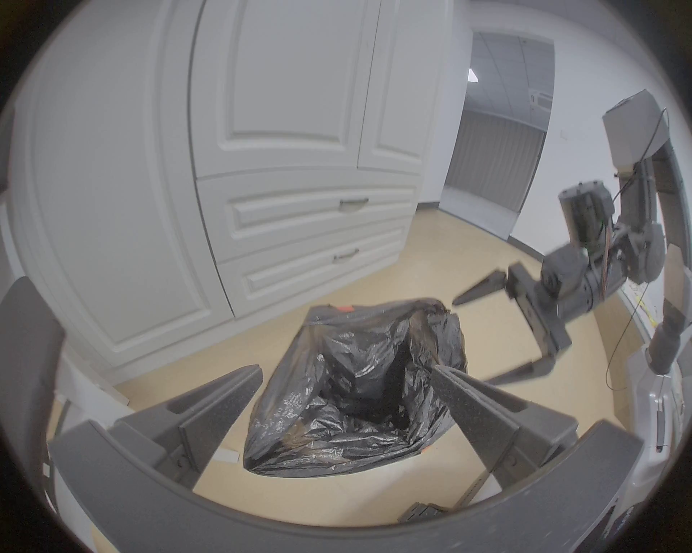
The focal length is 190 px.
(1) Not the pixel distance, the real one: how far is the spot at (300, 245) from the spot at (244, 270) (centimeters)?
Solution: 16.1
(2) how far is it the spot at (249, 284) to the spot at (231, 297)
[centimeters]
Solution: 5.6
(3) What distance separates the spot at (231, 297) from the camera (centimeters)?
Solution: 43.7
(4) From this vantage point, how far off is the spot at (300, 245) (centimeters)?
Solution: 50.0
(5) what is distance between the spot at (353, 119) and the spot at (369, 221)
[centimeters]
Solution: 33.1
